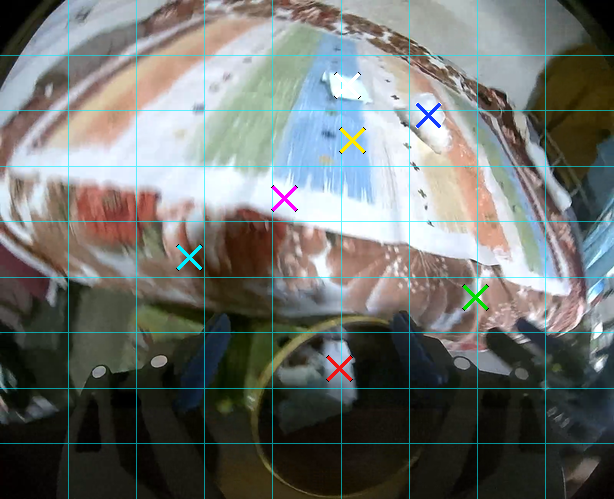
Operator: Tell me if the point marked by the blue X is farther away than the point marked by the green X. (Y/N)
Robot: Y
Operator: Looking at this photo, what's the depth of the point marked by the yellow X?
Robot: 302 mm
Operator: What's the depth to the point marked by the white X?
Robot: 355 mm
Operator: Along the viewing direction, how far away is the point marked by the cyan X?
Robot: 211 mm
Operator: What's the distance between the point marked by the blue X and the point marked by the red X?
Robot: 471 mm
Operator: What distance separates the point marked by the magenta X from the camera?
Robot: 229 mm
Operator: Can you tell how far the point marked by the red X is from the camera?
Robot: 382 mm
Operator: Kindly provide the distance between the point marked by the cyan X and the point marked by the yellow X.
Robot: 259 mm
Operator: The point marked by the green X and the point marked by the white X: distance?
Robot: 416 mm
